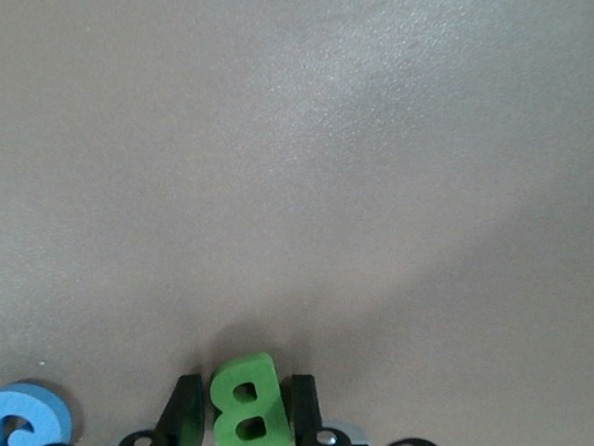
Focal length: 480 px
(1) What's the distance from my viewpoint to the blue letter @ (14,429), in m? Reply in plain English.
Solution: The depth is 0.154 m.
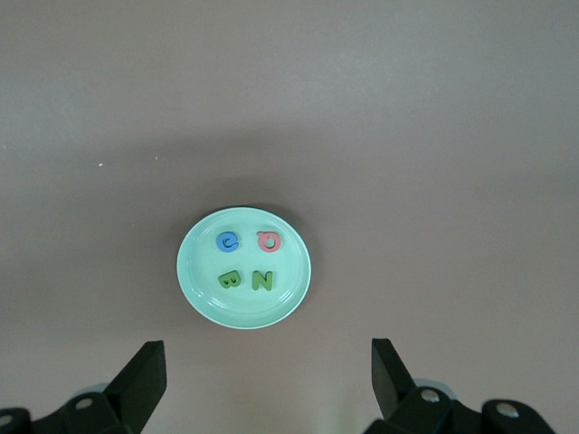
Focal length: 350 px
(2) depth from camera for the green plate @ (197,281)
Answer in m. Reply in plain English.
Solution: Depth: 0.540 m.
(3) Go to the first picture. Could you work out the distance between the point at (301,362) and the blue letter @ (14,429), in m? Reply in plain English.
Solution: approx 0.100 m
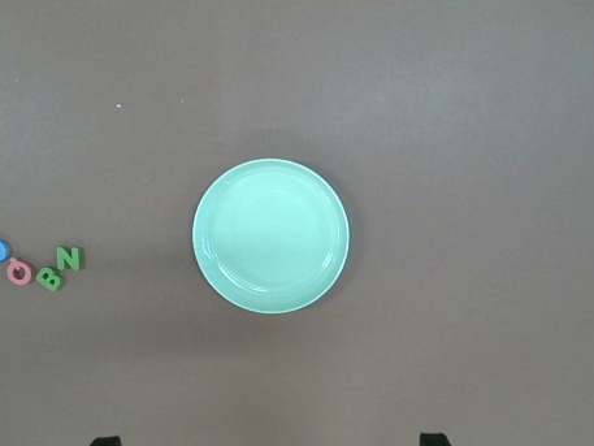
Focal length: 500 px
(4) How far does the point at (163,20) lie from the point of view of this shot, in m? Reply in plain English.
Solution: The camera is 0.641 m from the point at (163,20).
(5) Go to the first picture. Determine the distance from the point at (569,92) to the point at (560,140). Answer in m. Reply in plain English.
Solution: I'd say 0.017 m.
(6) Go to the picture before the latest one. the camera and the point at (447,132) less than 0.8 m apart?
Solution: yes
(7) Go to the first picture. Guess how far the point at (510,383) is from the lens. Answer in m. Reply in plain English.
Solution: It's roughly 0.164 m from the lens.
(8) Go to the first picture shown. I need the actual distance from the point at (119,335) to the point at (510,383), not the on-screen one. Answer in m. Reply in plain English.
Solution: Around 0.134 m.
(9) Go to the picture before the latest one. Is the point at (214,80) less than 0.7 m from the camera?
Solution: yes
